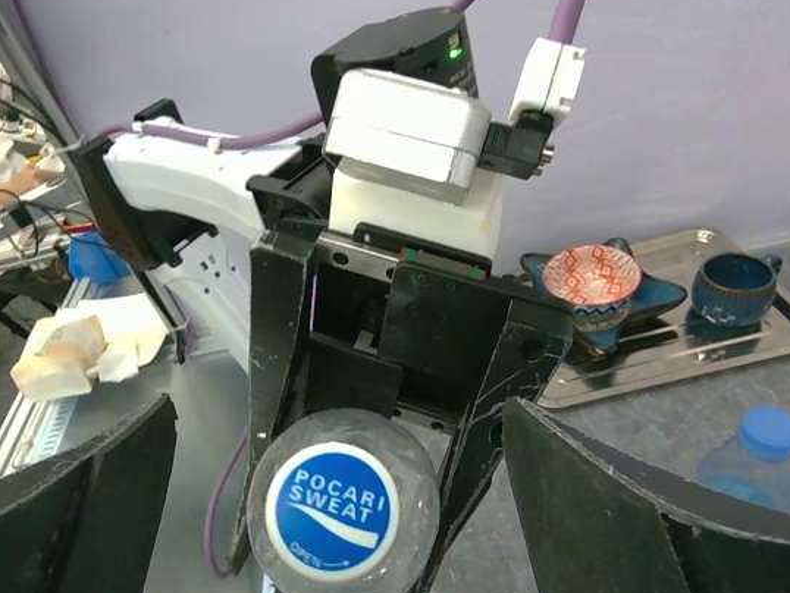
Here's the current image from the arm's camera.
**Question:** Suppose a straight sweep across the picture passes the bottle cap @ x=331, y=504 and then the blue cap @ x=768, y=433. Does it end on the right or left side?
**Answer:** right

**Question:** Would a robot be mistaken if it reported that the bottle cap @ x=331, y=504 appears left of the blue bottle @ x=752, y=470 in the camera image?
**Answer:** no

